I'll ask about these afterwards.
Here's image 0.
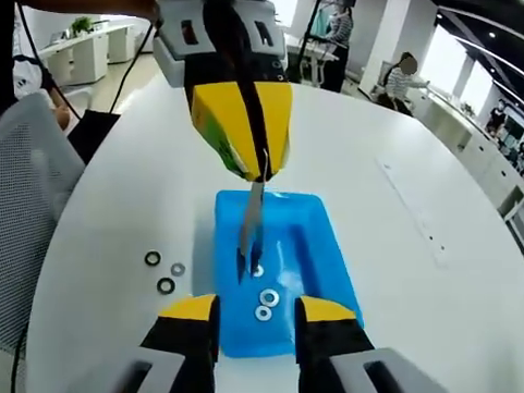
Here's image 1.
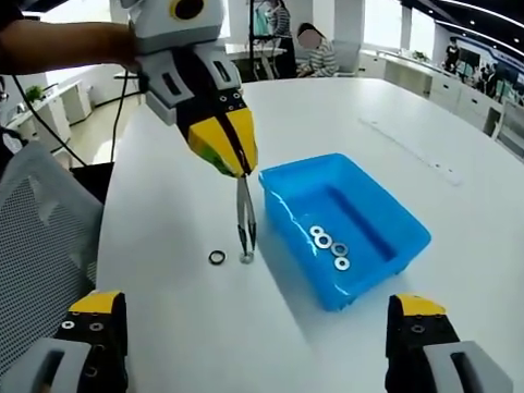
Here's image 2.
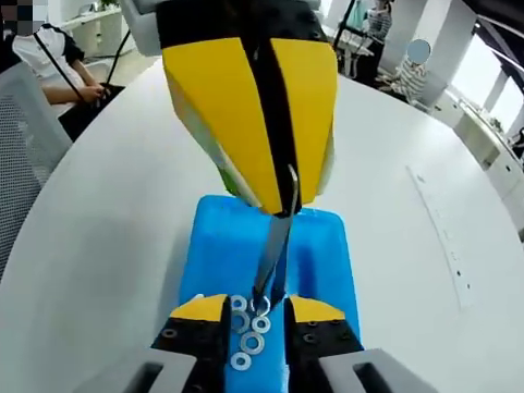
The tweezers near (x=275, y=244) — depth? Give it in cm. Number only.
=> 8
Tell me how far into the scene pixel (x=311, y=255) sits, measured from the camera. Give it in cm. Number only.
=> 22
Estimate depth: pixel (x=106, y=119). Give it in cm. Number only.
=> 29
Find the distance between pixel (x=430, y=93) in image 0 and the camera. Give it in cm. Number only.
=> 234
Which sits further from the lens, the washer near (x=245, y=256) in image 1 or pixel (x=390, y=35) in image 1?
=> pixel (x=390, y=35) in image 1
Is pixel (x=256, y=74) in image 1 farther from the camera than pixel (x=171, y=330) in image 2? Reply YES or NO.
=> YES
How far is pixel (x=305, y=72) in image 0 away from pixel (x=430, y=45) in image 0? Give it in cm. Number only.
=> 323
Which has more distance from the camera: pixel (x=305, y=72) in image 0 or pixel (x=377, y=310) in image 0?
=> pixel (x=305, y=72) in image 0
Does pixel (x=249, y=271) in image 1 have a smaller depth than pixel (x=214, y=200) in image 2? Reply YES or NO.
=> NO
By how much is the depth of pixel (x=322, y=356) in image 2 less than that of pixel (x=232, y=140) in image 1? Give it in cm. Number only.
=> 10
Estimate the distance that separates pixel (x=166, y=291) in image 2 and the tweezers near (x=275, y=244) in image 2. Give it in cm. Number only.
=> 14
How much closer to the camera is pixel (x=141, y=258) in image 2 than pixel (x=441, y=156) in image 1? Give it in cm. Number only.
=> 22
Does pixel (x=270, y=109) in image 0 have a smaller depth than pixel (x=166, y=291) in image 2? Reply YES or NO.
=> YES
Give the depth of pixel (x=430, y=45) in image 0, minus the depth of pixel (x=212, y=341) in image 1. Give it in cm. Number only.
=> 265
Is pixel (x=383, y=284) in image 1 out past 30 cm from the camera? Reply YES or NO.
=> NO
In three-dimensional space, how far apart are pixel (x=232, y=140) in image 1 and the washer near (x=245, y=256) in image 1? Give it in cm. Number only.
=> 13
